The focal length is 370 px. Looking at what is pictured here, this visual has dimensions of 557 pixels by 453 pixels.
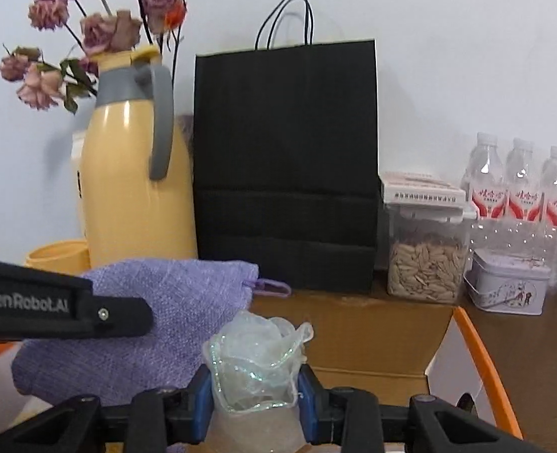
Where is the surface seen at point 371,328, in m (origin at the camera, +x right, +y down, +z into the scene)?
(0.077, 0.081, 0.289)

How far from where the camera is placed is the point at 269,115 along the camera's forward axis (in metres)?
0.48

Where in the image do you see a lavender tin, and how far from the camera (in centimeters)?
(507, 281), 40.7 centimeters

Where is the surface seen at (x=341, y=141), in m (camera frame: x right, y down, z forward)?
(0.079, -0.107, 0.455)

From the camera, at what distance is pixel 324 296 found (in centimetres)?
29.6

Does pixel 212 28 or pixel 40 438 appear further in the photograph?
pixel 212 28

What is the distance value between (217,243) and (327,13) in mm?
403

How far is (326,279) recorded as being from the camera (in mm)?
490

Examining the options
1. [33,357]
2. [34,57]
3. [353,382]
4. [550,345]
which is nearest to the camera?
[33,357]

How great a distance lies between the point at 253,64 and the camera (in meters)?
0.48

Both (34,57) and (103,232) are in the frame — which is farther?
(34,57)

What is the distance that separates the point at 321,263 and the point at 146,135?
271 millimetres

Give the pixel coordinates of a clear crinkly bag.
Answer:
[254, 364]

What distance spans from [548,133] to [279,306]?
511mm

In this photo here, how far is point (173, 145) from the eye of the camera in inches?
15.98

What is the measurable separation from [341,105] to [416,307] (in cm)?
27.2

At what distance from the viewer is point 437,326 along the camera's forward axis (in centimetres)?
27.7

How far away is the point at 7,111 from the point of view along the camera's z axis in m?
0.73

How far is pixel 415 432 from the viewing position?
0.243 ft
